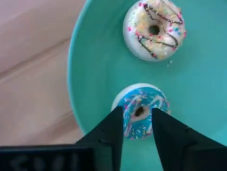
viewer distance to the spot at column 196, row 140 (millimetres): 60
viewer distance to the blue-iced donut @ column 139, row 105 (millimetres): 116
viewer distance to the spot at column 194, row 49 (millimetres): 132
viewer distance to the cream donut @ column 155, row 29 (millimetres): 111
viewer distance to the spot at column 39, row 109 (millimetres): 137
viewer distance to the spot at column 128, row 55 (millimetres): 129
